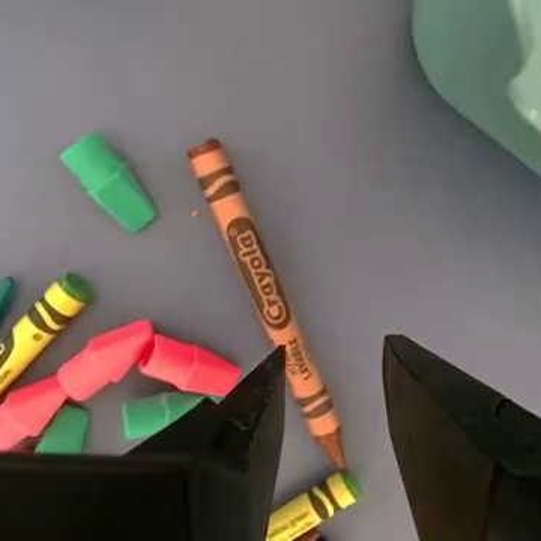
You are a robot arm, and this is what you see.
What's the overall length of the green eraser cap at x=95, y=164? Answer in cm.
2.4 cm
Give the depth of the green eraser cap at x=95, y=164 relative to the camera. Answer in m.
0.110 m
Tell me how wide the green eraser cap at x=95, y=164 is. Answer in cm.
1.0 cm
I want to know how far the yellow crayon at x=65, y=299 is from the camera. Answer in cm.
11.7 cm
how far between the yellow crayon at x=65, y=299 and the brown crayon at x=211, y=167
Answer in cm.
4.7 cm
